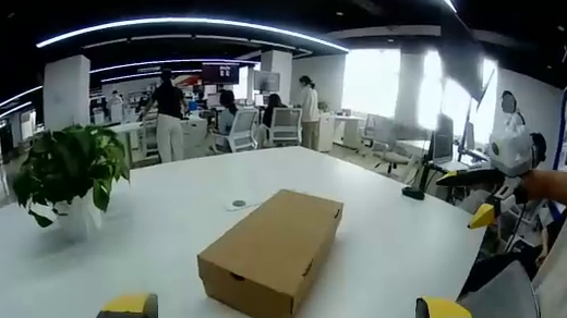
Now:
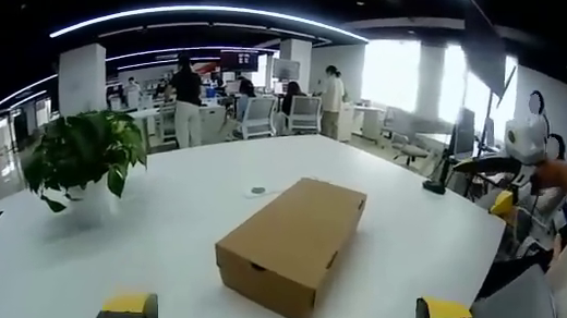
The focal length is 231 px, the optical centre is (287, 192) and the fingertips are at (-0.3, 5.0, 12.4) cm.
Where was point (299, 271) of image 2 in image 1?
[277, 280]
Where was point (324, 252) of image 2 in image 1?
[300, 260]
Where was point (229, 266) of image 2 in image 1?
[211, 277]
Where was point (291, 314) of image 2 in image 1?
out of view
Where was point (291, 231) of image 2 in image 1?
[269, 241]
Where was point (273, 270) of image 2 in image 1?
[251, 279]
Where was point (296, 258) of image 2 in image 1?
[273, 267]
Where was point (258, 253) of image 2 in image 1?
[238, 263]
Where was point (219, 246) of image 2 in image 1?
[201, 258]
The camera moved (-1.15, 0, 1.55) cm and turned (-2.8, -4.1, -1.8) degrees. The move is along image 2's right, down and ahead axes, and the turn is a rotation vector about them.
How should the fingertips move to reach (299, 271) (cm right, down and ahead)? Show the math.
In image 1: (277, 280)
Lens distortion: small
With the camera's turn undone = (277, 280) rotated by (2.8, 4.1, 1.8) degrees = (291, 267)
Shift in x = 291 - 299 = -8 px, too small to triangulate
Depth by eye ≈ 27.5 cm
Right of the camera ≈ 1.5 cm
Down from the camera ≈ 9.9 cm
From the fingertips = (right, down, depth) - fingertips = (1.5, 9.9, 27.5) - (-0.3, 5.0, 12.4) = (1.8, 4.9, 15.1) cm
Between the fingers? no
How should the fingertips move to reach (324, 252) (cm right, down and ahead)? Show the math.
In image 1: (300, 260)
Lens distortion: small
With the camera's turn undone = (300, 260) rotated by (2.8, 4.1, 1.8) degrees = (314, 249)
Shift in x = 314 - 324 = -10 px
Pixels from centre = 314 - 287 = 27 px
Depth = (focal length · move right - pixels from centre · move ahead) / shift = (231 · (-1.15) - 27 · 1.55) / (-10) = (-265.65 - 41.85) / (-10) = -307.5 / (-10) = 30.8 cm
Right of the camera ≈ 5.1 cm
Down from the camera ≈ 8.2 cm
From the fingertips = (right, down, depth) - fingertips = (5.1, 8.2, 30.8) - (-0.3, 5.0, 12.4) = (5.4, 3.2, 18.4) cm
Between the fingers? no
